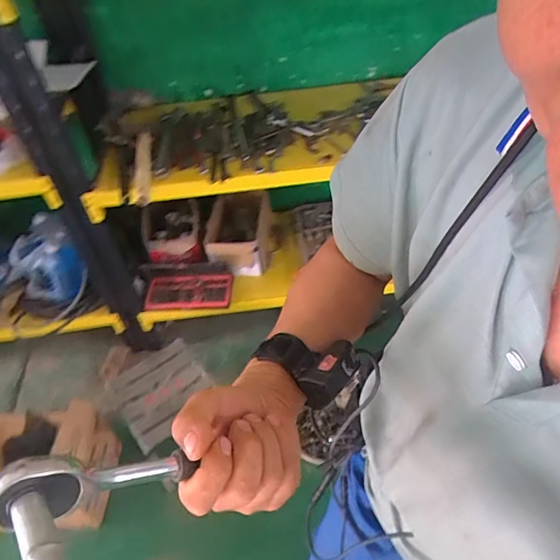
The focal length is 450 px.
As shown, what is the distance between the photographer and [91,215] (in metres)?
1.295

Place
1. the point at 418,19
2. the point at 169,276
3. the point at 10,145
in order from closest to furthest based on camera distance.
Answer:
the point at 10,145 < the point at 418,19 < the point at 169,276

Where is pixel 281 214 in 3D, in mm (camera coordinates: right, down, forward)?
(8, -281, 1933)

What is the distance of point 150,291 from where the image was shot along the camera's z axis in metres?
1.722

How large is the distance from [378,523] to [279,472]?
0.390 meters

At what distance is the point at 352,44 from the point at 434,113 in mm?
1392

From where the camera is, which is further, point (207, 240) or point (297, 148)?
point (207, 240)

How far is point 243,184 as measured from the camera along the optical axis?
1.265m

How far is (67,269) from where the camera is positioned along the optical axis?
152.2cm

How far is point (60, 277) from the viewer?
151.6 cm

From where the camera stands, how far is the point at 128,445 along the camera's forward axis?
1517 millimetres

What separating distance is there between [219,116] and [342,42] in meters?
0.475

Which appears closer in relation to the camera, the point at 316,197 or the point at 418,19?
the point at 418,19

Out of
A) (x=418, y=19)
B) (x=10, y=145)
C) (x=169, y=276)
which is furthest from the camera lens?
(x=169, y=276)

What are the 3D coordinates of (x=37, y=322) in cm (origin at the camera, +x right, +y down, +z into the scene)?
(-85.8, 14.9, 160.0)

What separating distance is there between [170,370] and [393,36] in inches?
51.25

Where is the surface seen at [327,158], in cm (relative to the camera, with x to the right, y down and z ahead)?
(13.6, -34.5, 128.2)

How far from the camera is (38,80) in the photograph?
108.7 centimetres

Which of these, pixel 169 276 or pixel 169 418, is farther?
pixel 169 276

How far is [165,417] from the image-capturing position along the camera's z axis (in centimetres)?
130.1

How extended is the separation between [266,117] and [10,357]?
1.469 metres

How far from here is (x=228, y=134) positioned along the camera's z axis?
1.390 m

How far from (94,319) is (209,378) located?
557 millimetres
